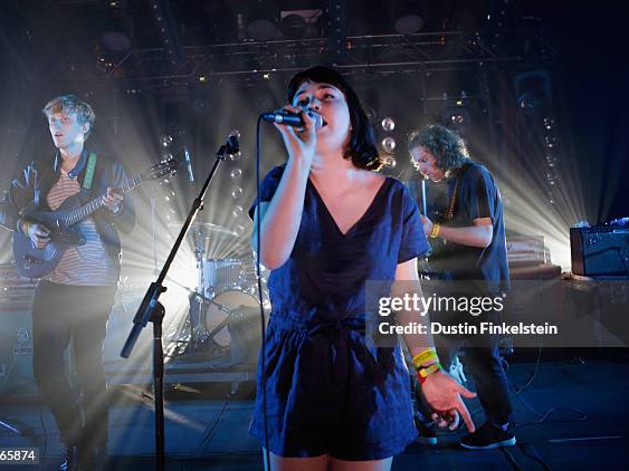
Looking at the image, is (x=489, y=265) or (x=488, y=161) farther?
(x=488, y=161)

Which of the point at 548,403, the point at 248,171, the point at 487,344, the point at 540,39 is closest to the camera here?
the point at 487,344

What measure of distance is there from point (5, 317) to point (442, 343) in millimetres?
4426

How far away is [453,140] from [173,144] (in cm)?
613

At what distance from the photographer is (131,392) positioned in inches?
190

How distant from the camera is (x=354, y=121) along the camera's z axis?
1.48 meters

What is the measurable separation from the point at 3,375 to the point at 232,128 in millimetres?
5499

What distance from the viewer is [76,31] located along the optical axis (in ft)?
23.1

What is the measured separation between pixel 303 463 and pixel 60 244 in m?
2.28

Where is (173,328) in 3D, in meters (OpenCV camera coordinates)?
(-2.44, 1.62, 7.55)

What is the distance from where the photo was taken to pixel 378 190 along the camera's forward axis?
1.41 meters

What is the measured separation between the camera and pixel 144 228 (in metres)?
8.57

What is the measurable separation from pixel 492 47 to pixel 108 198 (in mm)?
6616

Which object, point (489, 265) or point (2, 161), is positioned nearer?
point (489, 265)

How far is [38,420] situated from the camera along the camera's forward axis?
13.2 feet

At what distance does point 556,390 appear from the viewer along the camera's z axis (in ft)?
14.9

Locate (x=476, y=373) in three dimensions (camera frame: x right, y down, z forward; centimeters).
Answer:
(112, 96, 308)

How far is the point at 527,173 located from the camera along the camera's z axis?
24.7ft

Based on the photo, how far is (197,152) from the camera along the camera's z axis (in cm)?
849

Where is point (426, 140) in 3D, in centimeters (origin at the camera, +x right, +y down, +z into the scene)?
(81, -69, 322)

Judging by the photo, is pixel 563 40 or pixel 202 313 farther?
pixel 563 40

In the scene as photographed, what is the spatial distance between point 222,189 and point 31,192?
6115 millimetres

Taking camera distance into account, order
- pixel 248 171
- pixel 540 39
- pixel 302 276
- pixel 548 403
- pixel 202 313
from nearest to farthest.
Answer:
pixel 302 276 < pixel 548 403 < pixel 202 313 < pixel 540 39 < pixel 248 171
